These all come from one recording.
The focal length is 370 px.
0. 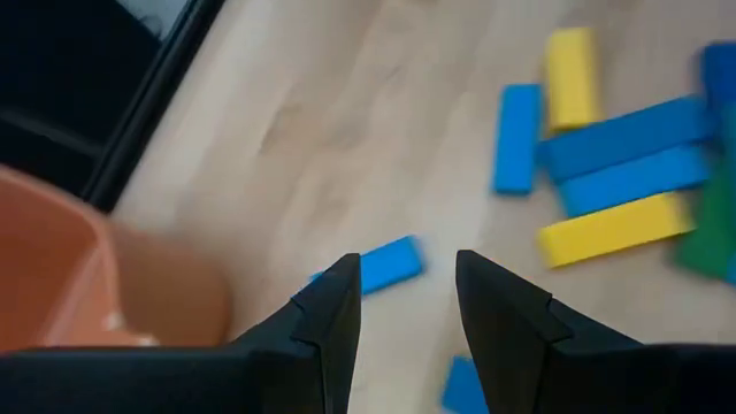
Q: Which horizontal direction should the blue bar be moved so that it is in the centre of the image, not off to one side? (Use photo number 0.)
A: left
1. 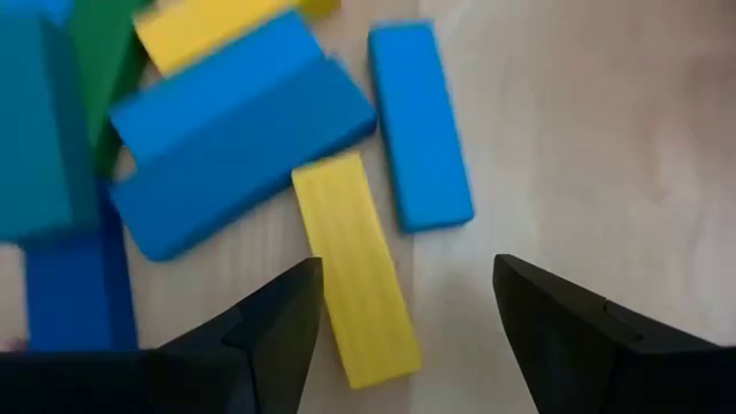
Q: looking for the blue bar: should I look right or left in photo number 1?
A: left
